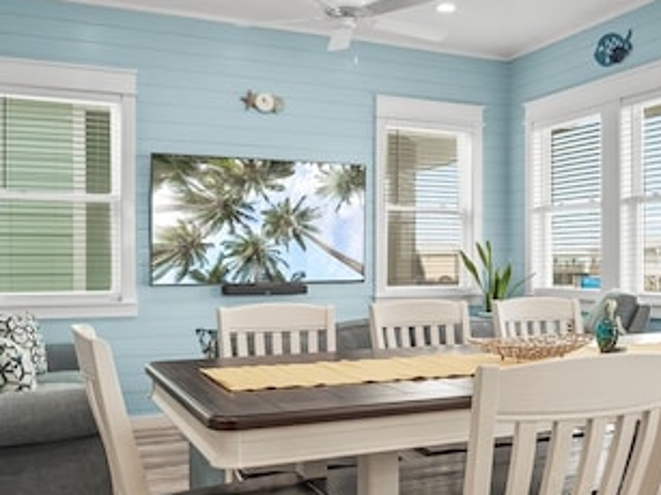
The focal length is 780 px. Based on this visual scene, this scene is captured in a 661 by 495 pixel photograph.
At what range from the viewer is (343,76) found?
20.9ft

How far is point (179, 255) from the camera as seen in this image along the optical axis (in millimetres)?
5845

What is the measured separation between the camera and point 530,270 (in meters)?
6.65

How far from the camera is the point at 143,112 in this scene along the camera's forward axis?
5.81 meters

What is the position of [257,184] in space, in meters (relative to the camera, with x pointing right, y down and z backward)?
(-0.55, -0.48, -6.07)

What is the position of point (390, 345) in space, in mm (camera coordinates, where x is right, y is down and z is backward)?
(254, 406, -3220)

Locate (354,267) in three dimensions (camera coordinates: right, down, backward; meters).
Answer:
(0.20, 0.17, -6.35)

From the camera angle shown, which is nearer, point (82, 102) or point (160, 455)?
point (160, 455)

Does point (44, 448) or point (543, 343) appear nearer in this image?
point (543, 343)

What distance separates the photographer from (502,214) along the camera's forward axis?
272 inches

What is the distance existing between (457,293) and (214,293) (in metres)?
2.15

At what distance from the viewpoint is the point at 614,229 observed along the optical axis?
569 cm

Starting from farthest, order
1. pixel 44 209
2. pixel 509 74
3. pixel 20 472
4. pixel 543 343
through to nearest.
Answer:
1. pixel 509 74
2. pixel 44 209
3. pixel 20 472
4. pixel 543 343

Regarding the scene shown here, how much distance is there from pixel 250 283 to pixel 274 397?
426cm

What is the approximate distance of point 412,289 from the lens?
660cm

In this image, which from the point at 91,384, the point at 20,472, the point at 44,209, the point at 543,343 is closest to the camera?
the point at 91,384

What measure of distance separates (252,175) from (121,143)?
964 mm

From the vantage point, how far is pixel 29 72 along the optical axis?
218 inches

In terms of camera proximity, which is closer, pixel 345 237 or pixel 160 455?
pixel 160 455

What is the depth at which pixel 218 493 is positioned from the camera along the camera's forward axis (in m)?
2.01

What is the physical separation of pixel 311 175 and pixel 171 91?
1.21 metres

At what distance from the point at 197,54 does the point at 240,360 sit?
3935 mm

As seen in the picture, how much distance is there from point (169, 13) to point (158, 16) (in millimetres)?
78
